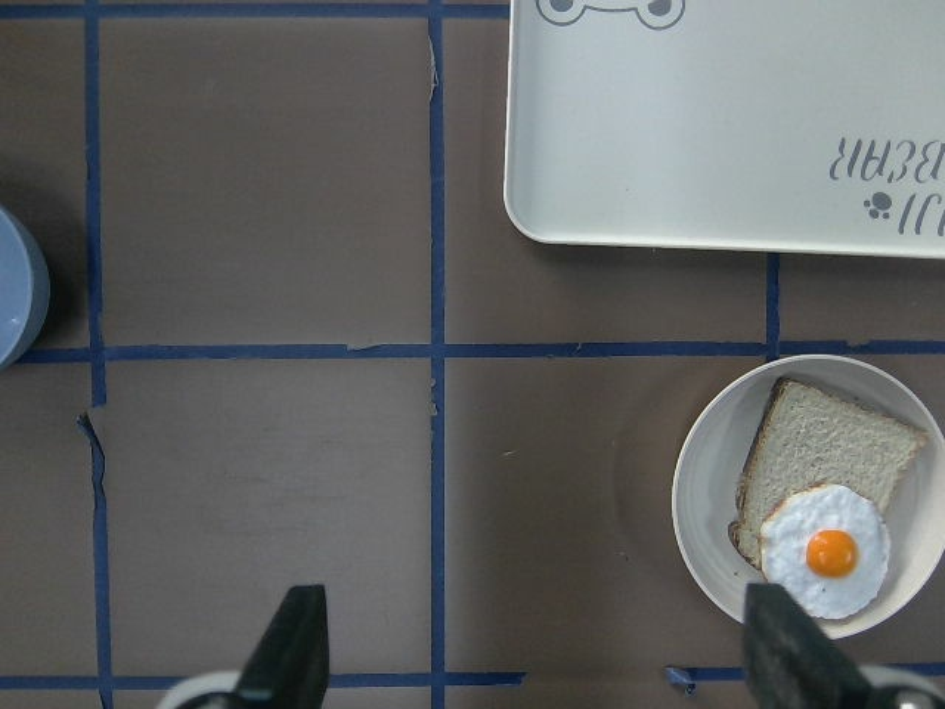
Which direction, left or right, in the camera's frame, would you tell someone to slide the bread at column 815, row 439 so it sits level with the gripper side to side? left
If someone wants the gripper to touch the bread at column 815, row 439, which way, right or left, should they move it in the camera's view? right
